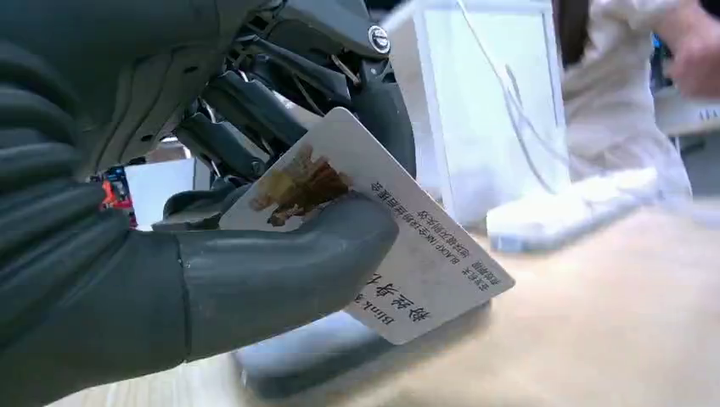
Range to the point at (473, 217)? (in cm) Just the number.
33.8
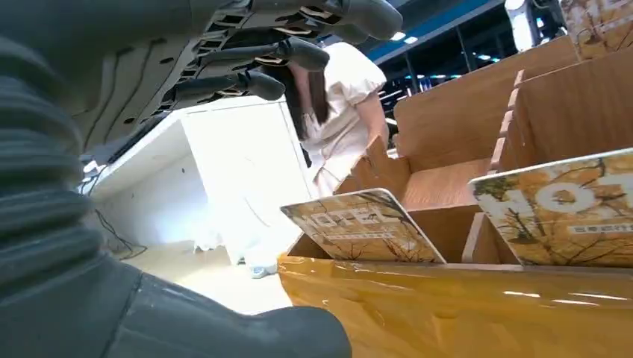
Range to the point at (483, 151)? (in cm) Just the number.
23.0
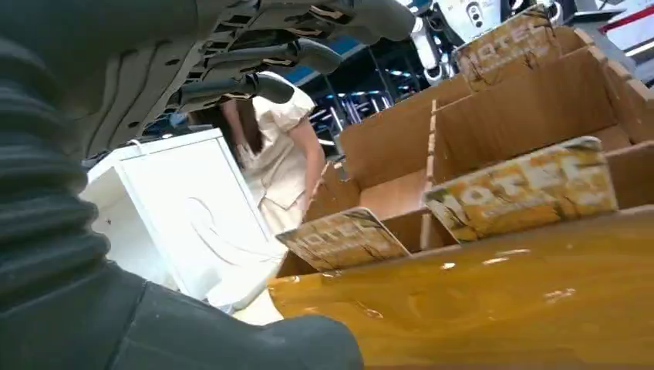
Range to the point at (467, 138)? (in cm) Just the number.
25.0
